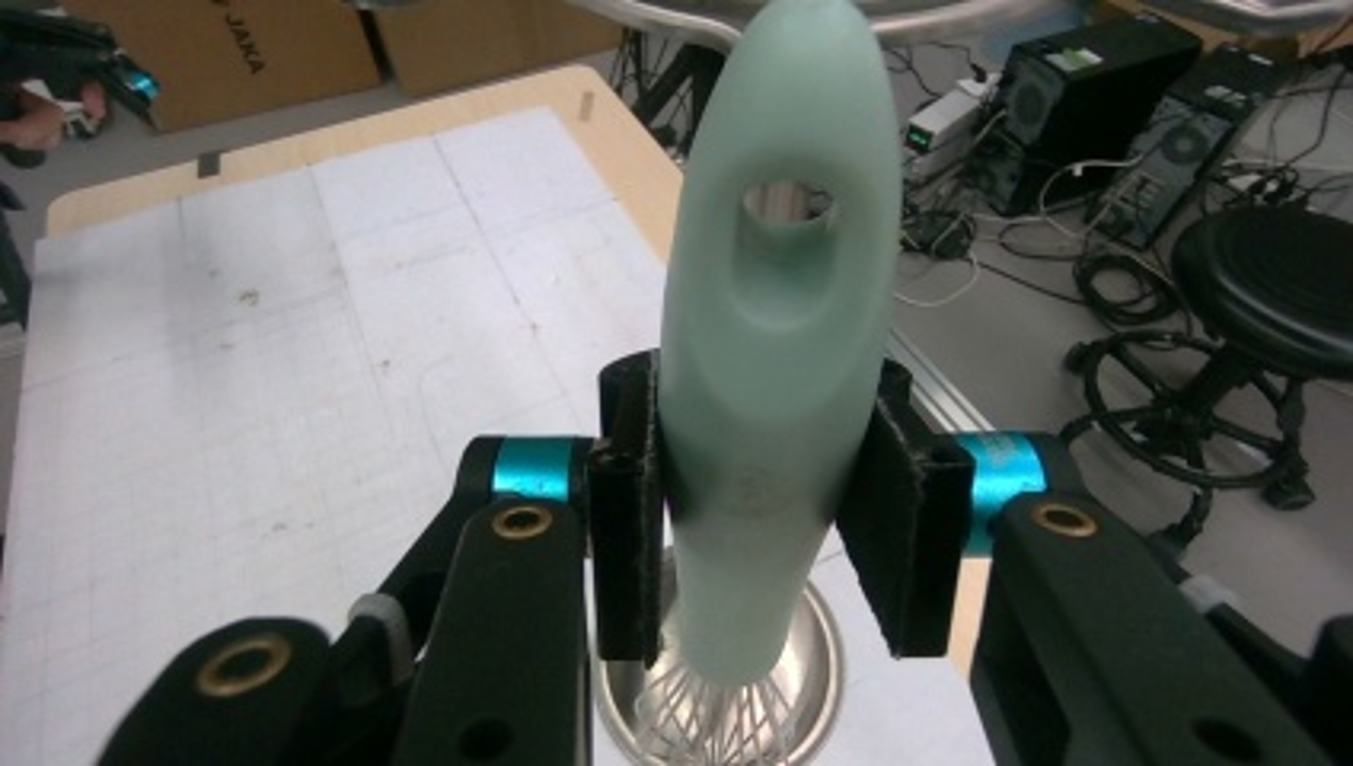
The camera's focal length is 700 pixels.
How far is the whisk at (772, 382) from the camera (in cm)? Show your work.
True size: about 2.5 cm
Edges: (657, 370), (873, 393)
Size in the image = sqrt((873 - 657)^2 + (393 - 370)^2) = 217 px
Depth = focal length * true size / size in the image = 700 * 2.5 / 217 = 8.1 cm
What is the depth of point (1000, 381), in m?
1.372
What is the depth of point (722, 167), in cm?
6.6
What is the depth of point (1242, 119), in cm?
131.9
